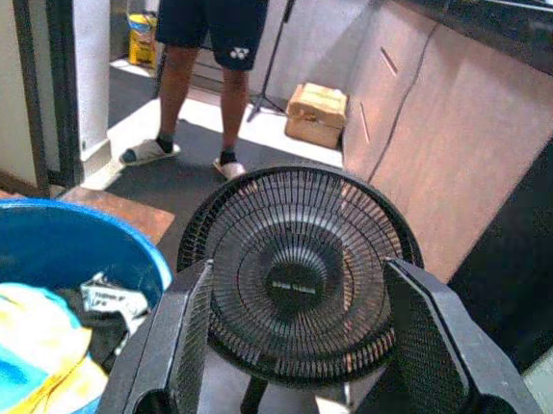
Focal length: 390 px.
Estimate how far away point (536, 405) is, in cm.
6.5
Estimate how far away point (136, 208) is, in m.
1.300
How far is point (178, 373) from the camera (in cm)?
7.3
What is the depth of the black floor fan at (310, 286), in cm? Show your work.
Physical span ≈ 30.6 cm
Endpoints: (262, 170), (349, 381)
Span in the image = √((349 - 262)² + (381 - 170)²) = 228 px
Depth = focal length × physical span / span in the image = 390 × 30.6 / 228 = 52.3 cm
